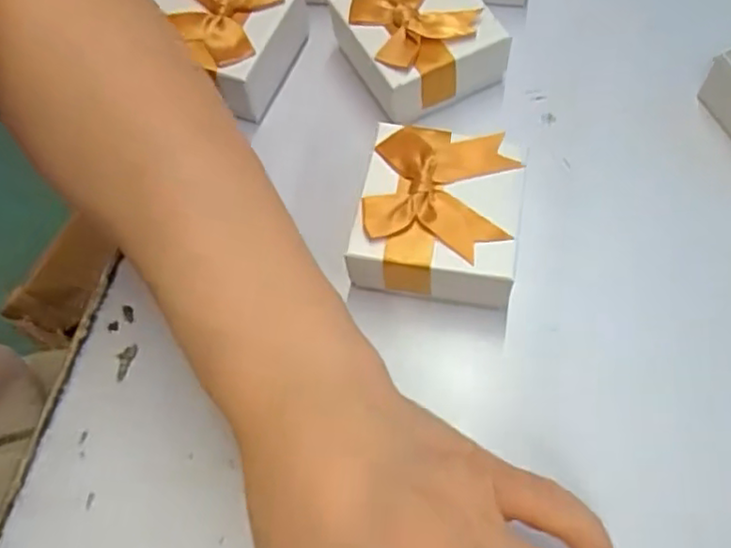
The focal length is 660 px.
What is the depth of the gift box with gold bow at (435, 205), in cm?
29.6
